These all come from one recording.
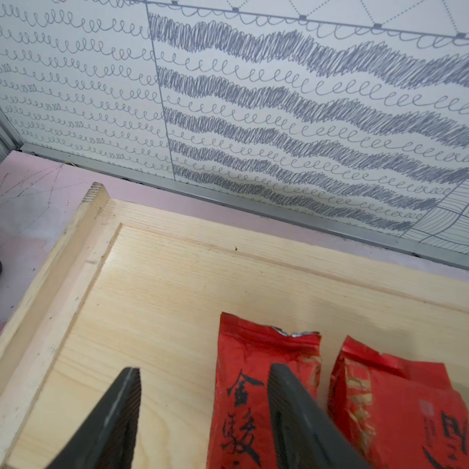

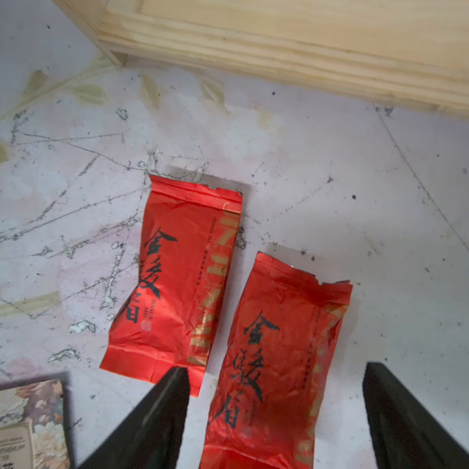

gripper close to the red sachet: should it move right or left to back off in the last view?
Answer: right
